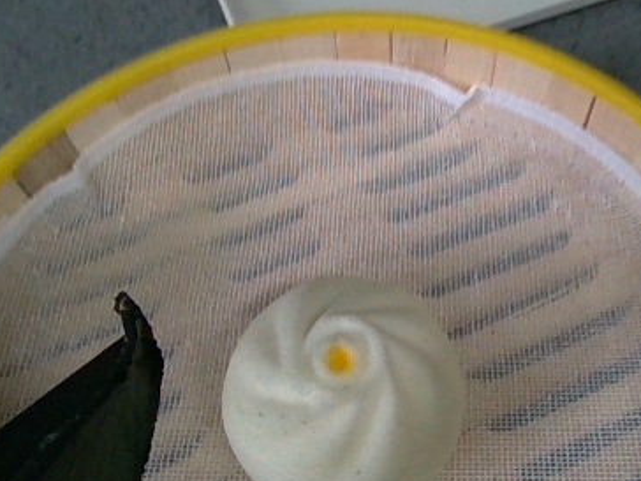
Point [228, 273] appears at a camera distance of 20.7 cm.
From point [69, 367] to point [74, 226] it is 4.1 cm.
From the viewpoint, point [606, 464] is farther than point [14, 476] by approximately 9.5 cm.
